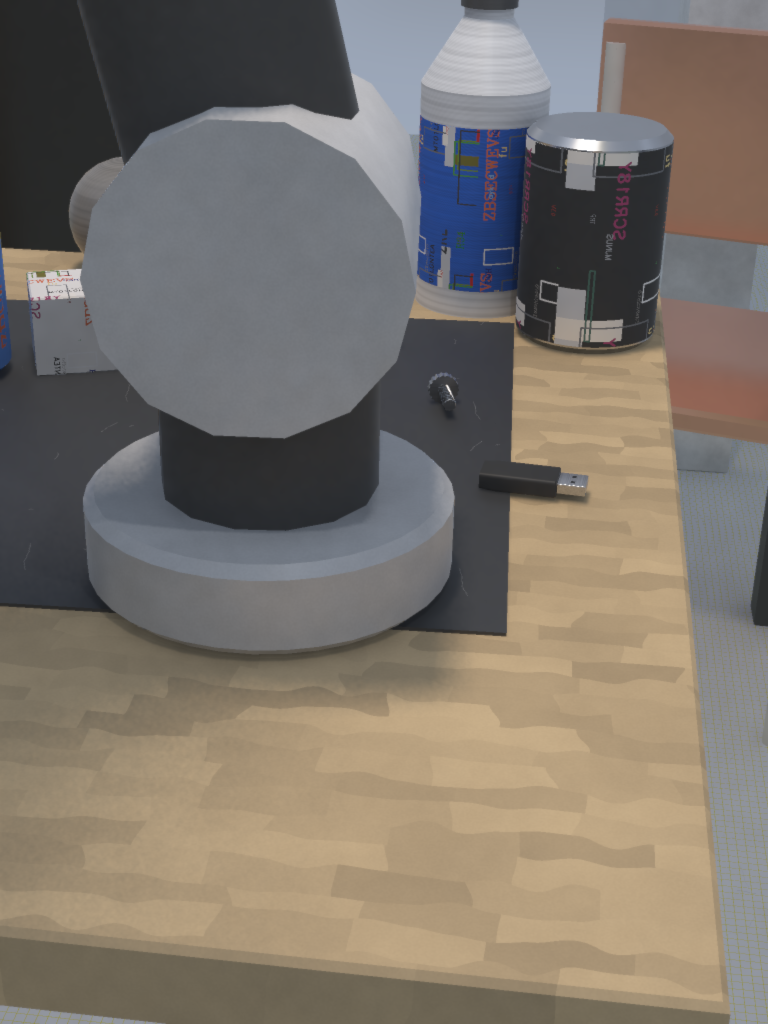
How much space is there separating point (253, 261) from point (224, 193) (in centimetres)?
2.3

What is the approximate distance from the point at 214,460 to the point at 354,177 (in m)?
0.116

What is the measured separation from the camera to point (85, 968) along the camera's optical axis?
1.349 ft

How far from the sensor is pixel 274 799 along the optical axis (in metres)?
0.462

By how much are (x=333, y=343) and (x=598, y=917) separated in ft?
0.629

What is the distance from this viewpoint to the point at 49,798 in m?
0.460

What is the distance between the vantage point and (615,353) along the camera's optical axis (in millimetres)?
804

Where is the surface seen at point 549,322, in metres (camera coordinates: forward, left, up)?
(0.798, -0.085, 0.098)

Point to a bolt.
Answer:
(444, 390)

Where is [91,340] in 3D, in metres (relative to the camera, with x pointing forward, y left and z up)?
(0.754, 0.142, 0.083)

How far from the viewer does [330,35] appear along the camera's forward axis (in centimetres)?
48.8

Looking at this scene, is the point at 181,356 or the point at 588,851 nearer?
the point at 588,851

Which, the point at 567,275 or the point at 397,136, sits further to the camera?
the point at 567,275

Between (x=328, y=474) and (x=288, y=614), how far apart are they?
51mm

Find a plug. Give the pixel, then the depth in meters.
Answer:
(530, 479), 0.644 meters

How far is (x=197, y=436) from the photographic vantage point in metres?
0.530

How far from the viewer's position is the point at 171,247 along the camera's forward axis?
476 mm

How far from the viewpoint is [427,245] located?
2.775 ft

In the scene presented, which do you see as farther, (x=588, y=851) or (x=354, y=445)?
(x=354, y=445)
